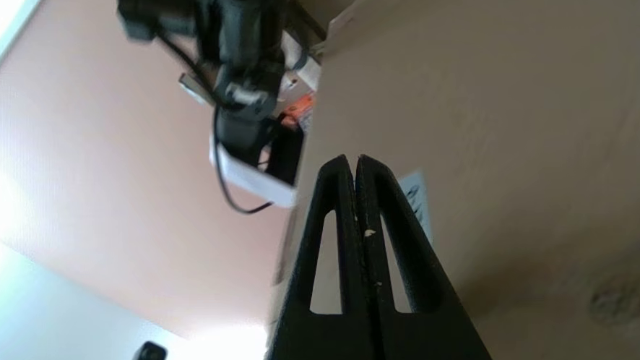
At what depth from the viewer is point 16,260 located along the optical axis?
5.182 ft

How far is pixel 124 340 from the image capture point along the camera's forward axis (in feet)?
5.525

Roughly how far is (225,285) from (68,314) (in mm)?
545

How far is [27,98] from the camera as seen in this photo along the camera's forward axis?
1.351 meters

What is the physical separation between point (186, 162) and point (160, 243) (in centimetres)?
33.8

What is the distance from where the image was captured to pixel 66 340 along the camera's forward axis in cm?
156.0

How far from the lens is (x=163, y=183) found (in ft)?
4.952

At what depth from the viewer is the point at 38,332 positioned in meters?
1.518

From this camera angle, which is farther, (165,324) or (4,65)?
(165,324)

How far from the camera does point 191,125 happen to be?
55.62 inches

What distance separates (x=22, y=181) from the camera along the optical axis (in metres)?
1.473

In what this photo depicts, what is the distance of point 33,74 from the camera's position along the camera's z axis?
4.326ft

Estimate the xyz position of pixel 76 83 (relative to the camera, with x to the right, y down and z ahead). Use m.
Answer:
(-0.700, -0.278, 1.335)

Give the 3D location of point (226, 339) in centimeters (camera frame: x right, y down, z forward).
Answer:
(-37.2, 63.4, 184.3)

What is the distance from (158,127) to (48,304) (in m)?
0.754

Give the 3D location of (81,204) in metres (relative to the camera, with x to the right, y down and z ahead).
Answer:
(-0.786, 0.080, 1.522)

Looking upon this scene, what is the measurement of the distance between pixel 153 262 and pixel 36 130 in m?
0.575

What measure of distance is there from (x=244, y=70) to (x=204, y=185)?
1159 millimetres

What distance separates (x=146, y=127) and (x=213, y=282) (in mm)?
632
